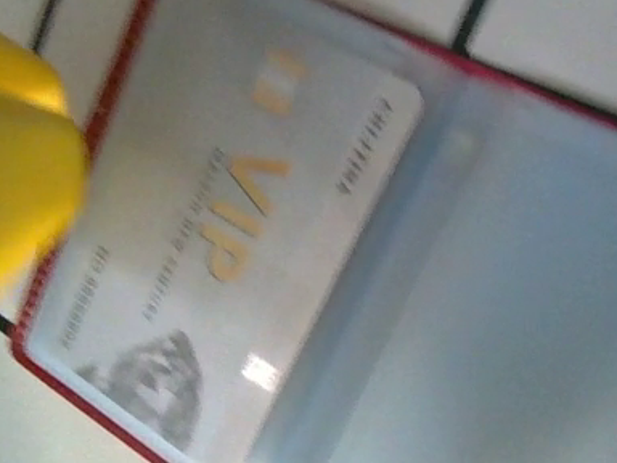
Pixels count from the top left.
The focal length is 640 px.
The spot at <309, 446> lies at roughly 4.6 inches from the camera.
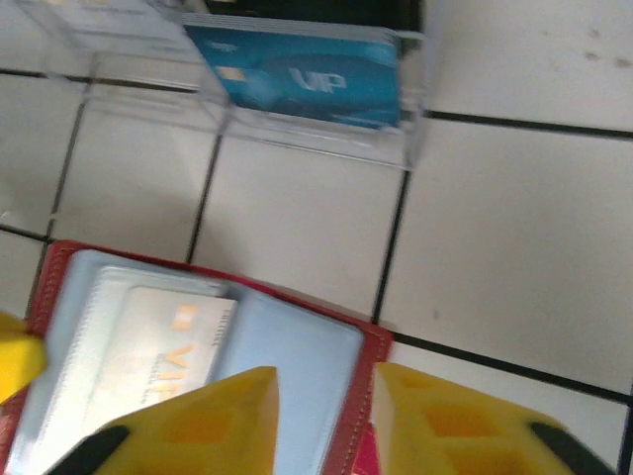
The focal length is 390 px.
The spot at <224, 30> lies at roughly 5.7 inches from the camera.
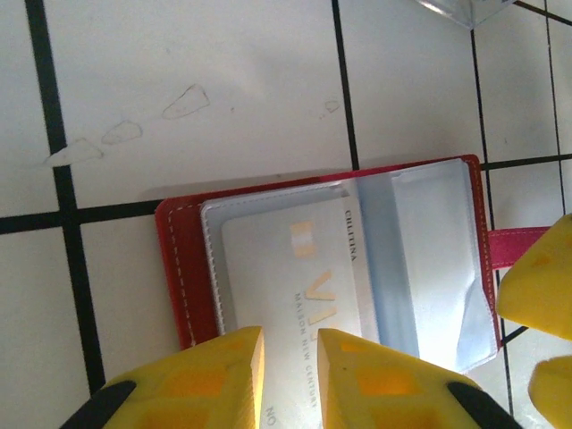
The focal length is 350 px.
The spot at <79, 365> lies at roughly 3.4 inches from the camera.
